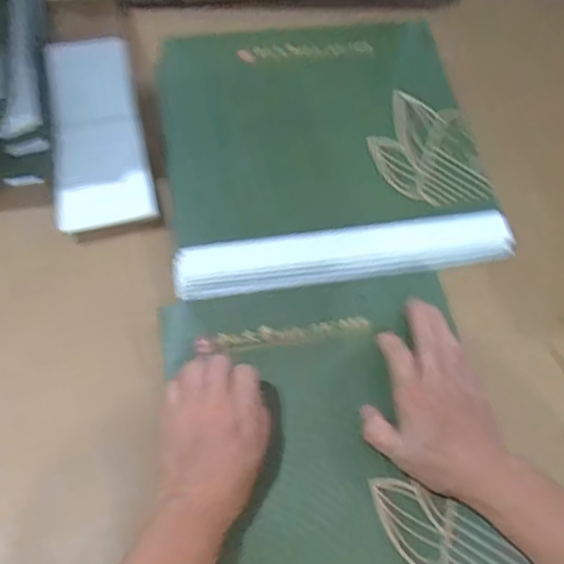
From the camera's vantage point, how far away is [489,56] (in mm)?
848

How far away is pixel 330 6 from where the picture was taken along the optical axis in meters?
0.737

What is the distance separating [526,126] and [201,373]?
2.151ft

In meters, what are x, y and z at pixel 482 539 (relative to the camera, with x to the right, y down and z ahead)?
(0.152, 0.195, 0.419)

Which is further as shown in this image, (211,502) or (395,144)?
(395,144)

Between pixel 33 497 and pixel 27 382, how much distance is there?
10.3cm

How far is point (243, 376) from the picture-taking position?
43.8 centimetres

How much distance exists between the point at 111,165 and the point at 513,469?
47.1cm

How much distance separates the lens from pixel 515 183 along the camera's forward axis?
81.4cm

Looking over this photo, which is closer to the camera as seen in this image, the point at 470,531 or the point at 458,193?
the point at 470,531

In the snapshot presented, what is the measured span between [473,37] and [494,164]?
0.201 meters

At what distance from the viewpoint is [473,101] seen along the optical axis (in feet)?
2.822

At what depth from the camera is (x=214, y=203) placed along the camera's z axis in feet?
1.949

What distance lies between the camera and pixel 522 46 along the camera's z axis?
2.720ft

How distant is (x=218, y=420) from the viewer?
413 mm

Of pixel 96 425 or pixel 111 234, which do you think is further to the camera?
pixel 111 234

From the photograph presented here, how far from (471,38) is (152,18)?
477 millimetres

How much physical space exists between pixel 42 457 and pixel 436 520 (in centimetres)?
31.9

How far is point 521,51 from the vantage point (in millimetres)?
830

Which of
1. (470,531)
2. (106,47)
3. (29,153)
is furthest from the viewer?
(106,47)

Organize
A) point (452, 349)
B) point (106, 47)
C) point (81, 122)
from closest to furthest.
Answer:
point (452, 349), point (81, 122), point (106, 47)

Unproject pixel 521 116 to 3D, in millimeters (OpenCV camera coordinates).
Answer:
(360, -248, 832)

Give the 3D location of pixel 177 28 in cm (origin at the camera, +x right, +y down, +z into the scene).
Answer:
(-14.1, -34.3, 74.9)
